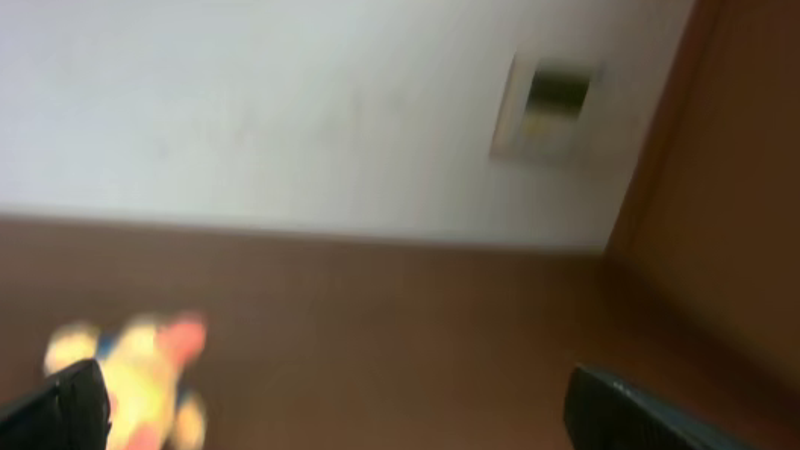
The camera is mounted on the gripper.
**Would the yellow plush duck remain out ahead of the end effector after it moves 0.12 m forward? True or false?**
true

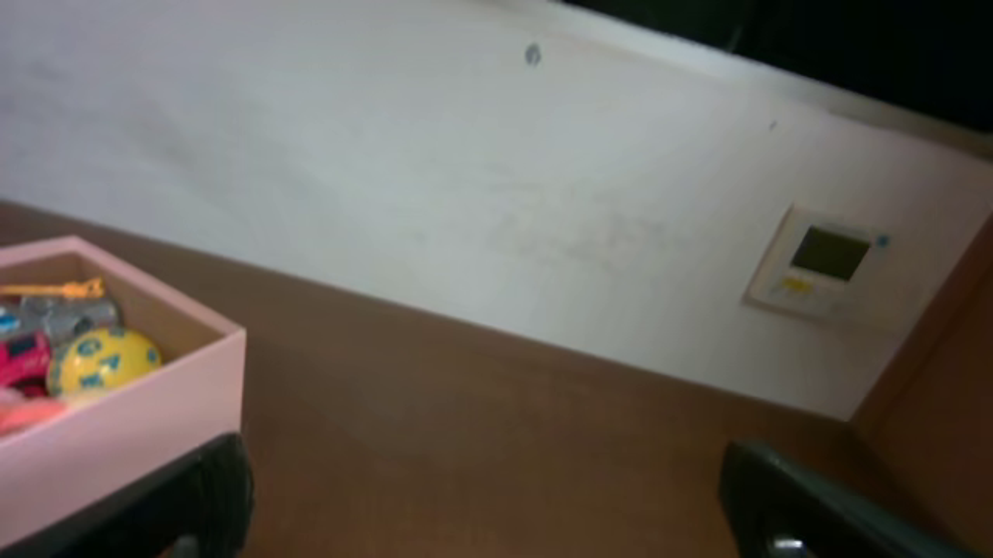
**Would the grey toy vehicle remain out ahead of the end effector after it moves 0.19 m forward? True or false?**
true

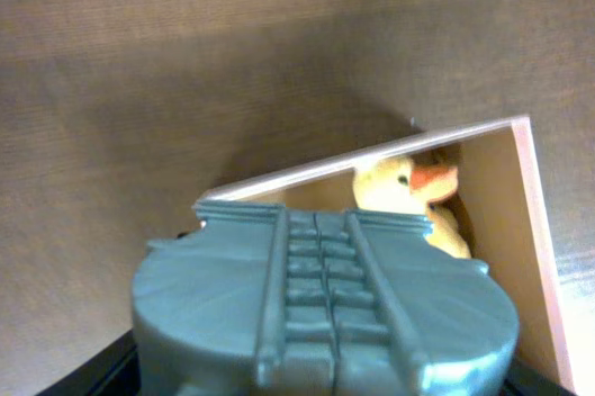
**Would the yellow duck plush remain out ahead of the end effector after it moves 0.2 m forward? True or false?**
false

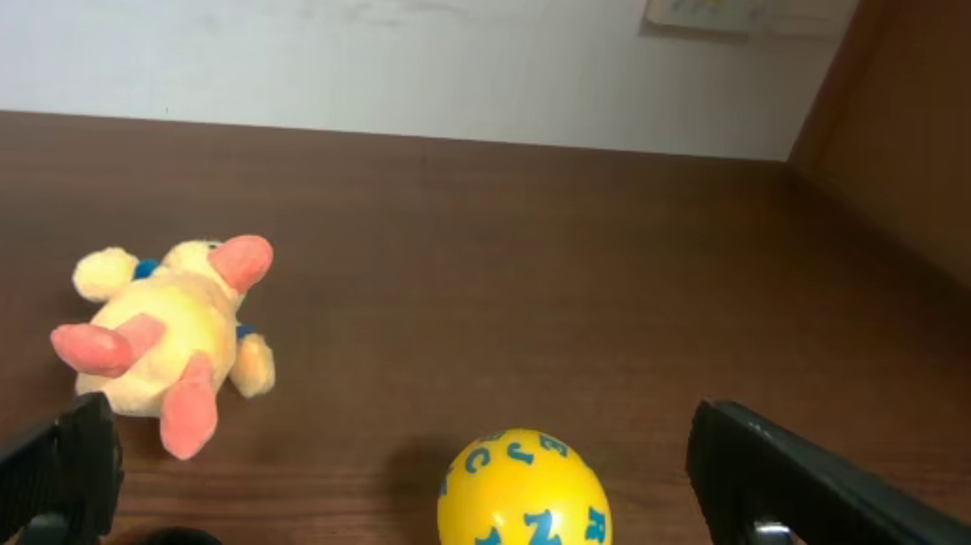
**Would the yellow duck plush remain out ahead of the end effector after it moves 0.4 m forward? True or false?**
false

